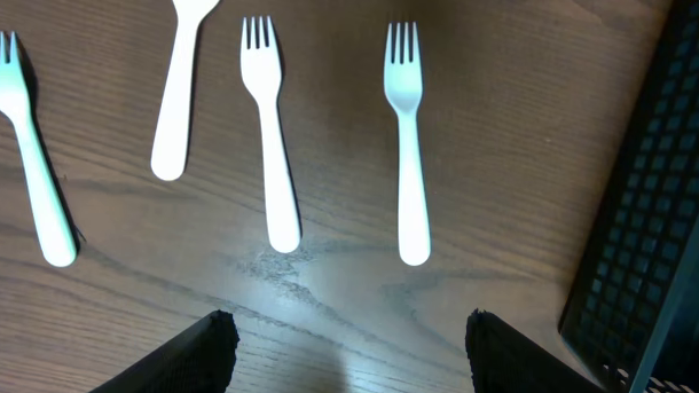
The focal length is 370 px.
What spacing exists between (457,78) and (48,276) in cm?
32.1

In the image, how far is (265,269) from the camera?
26.6 cm

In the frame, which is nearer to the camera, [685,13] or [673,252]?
[673,252]

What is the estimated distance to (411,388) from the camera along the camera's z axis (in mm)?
279

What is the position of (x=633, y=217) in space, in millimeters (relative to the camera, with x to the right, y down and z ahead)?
(176, 13, 229)

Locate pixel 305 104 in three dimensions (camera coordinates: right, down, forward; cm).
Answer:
(-3.0, -6.2, 25.3)

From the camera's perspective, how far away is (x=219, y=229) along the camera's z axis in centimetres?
26.2

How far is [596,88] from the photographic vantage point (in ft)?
0.839

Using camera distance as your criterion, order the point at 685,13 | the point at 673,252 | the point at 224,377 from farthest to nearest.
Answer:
the point at 685,13
the point at 673,252
the point at 224,377

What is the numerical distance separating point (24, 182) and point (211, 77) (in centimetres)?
15.1

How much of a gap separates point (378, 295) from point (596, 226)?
0.533ft

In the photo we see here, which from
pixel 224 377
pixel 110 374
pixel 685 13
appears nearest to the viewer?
pixel 224 377

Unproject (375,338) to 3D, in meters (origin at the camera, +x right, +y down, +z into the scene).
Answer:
(0.019, 0.105, 0.274)

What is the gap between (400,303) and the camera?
0.889 feet

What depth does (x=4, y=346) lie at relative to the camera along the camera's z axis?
0.883 feet

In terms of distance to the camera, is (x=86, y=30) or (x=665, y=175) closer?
(x=665, y=175)

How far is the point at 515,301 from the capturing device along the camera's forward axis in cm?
27.2

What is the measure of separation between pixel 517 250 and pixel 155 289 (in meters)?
0.263

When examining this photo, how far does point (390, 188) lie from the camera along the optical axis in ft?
0.856

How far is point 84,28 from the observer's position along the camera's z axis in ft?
0.801

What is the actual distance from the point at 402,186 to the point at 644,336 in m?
0.158

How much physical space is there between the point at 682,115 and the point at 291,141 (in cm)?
23.4
